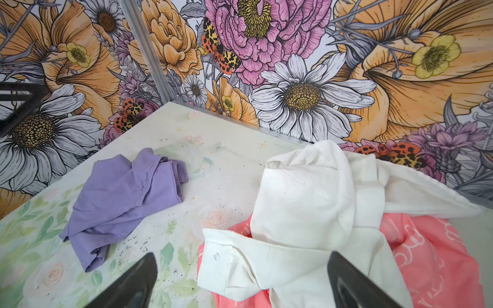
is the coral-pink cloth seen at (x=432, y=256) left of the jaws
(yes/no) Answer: No.
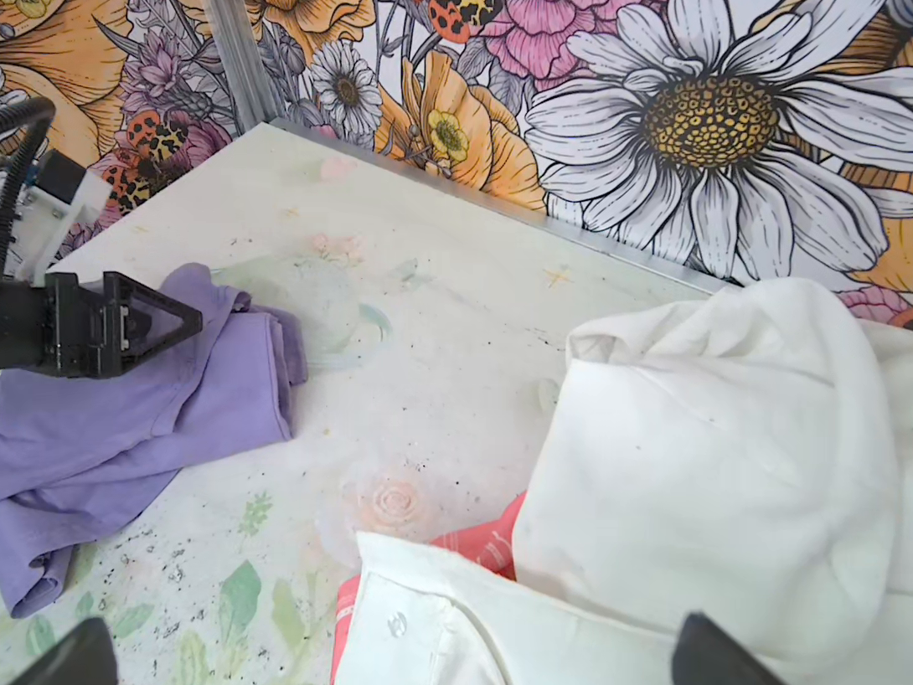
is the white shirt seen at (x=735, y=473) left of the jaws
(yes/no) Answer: No.
